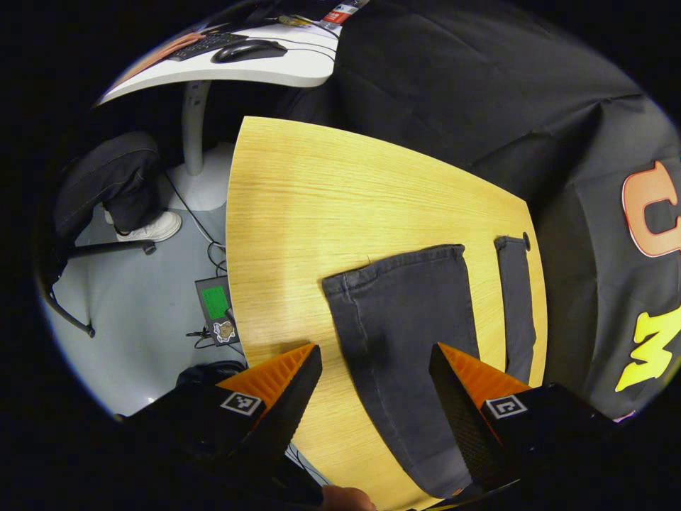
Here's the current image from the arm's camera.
how far away is the spot at pixel (536, 169) from the camera in this shot
A rough figure will do. Reply in plain English.
The camera's distance to the spot at pixel (536, 169) comes out to 476 millimeters.
If I'm looking through this camera, how far away is the spot at pixel (300, 209)? A rough figure will do. Reply in plain English.
The distance from the camera to the spot at pixel (300, 209) is 182 millimeters.
Work out how far the spot at pixel (536, 169) is from the spot at pixel (543, 321). A rough figure will do. Reply in plain English.
The distance of the spot at pixel (536, 169) from the spot at pixel (543, 321) is about 546 millimeters.
Checking: how far is the spot at pixel (464, 211) from the spot at pixel (227, 389)? A rough figure will do. Reply in plain English.
Measured in 3D, the distance from the spot at pixel (464, 211) to the spot at pixel (227, 389) is 357 millimeters.
